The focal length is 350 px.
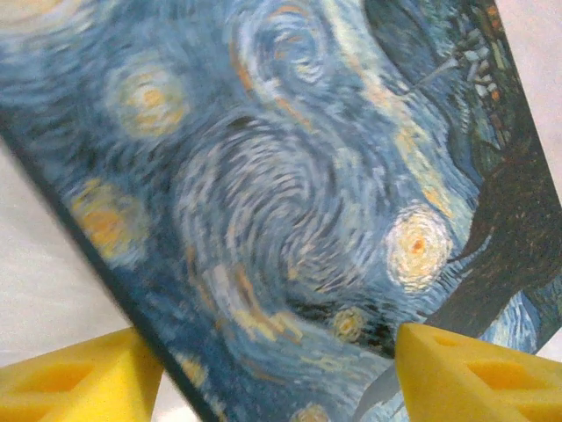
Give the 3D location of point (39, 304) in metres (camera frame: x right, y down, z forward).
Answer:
(-0.089, 0.035, 0.128)

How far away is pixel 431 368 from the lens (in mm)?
73

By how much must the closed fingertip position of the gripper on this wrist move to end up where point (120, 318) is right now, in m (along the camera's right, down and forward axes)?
(-0.064, 0.008, 0.046)

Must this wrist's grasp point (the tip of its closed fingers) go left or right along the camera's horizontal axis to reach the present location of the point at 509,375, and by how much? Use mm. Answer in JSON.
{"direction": "right", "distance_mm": 47}

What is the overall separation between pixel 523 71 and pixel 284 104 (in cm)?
21.2

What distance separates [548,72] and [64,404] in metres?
0.29

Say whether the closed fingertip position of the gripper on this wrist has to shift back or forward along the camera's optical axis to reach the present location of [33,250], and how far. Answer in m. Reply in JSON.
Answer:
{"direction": "forward", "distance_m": 0.034}

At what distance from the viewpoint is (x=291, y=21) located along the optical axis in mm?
79

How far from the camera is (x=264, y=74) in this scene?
0.08m

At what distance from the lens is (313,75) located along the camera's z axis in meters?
0.08

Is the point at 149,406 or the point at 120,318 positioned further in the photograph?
the point at 120,318

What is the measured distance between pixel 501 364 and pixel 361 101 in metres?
0.07

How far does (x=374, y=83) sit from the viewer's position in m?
0.09

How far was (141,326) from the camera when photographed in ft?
0.24

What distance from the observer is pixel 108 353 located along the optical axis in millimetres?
73

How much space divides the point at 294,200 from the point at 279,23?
0.04 m

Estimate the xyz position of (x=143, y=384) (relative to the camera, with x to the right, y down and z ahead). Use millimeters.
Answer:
(-31, 41, 81)

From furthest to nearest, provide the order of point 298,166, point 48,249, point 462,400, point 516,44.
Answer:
1. point 516,44
2. point 48,249
3. point 298,166
4. point 462,400

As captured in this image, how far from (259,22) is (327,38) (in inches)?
0.71

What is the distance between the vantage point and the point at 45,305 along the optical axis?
129 millimetres

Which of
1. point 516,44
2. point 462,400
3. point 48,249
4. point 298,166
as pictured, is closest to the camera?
point 462,400

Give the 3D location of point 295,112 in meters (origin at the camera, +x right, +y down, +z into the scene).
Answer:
(0.005, -0.023, 0.081)

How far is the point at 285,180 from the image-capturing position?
0.264 ft

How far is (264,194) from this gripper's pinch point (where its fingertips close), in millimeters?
42

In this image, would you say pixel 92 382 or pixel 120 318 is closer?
pixel 92 382

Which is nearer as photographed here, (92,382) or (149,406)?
(92,382)
